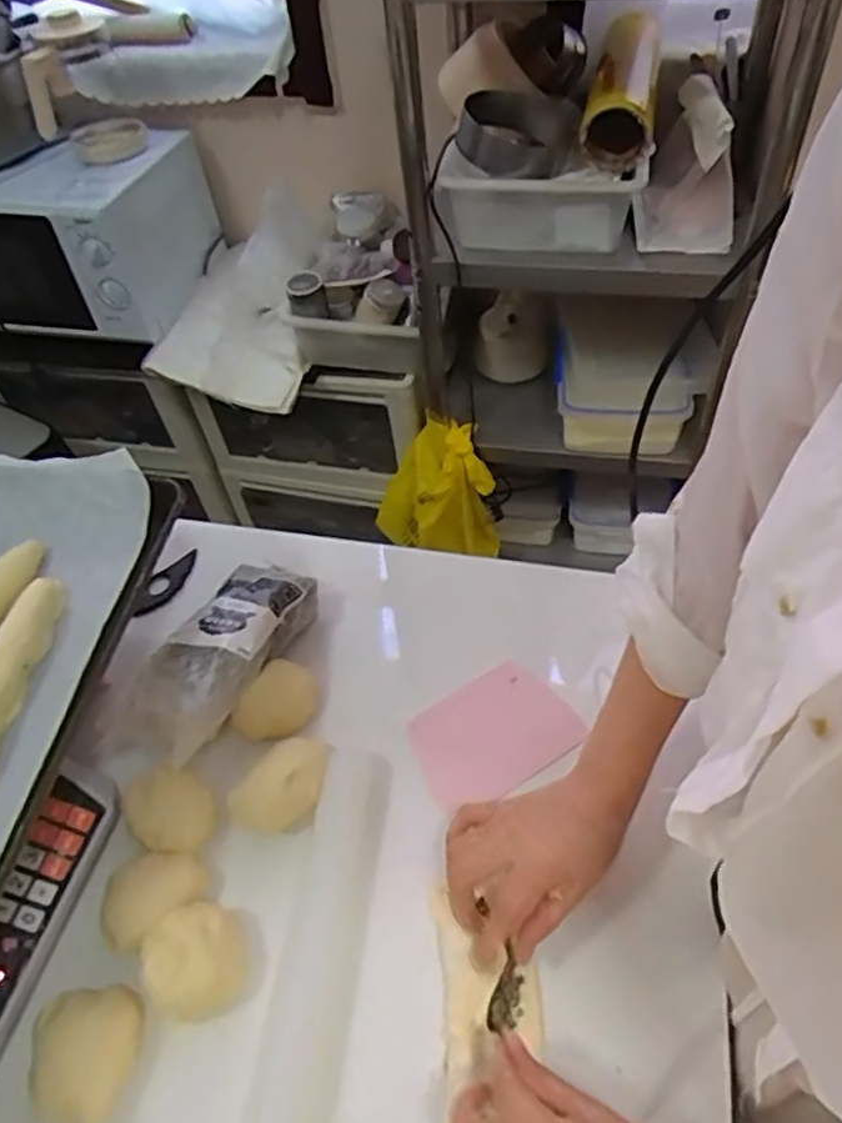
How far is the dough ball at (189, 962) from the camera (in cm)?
47.1
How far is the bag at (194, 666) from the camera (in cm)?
59.2
